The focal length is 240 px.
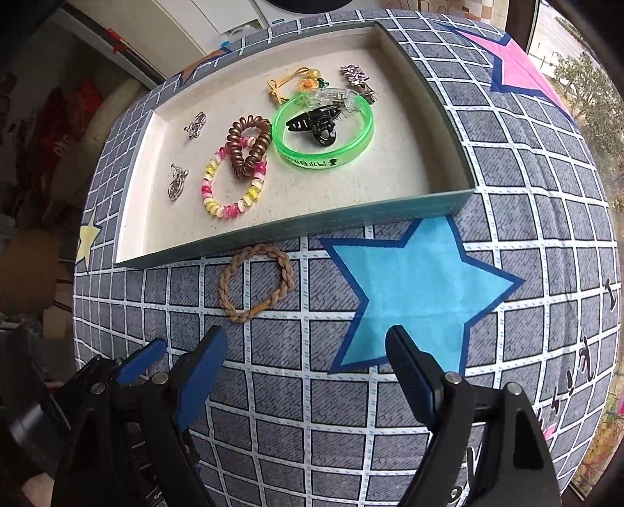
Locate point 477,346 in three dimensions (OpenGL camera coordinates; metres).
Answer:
(0.106, -0.049, -0.114)

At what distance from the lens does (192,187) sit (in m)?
0.20

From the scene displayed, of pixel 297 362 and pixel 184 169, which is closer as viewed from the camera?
pixel 297 362

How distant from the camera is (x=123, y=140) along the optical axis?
29.4 centimetres

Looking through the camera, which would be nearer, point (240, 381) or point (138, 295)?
point (240, 381)

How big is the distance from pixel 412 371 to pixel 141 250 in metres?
0.26

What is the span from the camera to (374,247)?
14.4 cm

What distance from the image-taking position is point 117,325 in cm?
21.7

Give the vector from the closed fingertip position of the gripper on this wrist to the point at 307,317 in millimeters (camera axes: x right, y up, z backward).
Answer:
(0, 4, -21)

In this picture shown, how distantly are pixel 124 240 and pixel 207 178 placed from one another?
0.362 feet

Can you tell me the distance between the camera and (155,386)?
65mm

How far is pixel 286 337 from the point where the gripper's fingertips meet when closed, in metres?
0.03

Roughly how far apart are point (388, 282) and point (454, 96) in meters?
0.17

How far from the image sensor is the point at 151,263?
0.605 ft

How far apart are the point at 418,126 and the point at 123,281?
0.33 m

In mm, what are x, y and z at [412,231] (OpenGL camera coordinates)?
(66, 22, -137)

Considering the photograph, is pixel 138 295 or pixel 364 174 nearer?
pixel 364 174

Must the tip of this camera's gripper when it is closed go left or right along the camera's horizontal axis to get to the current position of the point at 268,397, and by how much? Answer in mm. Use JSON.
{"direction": "left", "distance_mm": 27}

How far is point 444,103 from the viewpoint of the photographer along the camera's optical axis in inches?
5.47

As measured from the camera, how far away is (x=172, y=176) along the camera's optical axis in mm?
192

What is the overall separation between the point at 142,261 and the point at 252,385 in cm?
14.0

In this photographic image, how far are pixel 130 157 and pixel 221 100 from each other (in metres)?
0.18

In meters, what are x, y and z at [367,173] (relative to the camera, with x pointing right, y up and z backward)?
(0.041, 0.062, -0.148)

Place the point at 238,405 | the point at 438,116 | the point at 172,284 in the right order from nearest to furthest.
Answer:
the point at 438,116, the point at 238,405, the point at 172,284

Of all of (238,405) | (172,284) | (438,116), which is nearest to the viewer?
(438,116)

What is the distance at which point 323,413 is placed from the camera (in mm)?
137

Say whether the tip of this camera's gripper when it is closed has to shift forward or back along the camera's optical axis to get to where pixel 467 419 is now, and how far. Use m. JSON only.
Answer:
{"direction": "back", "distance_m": 0.081}
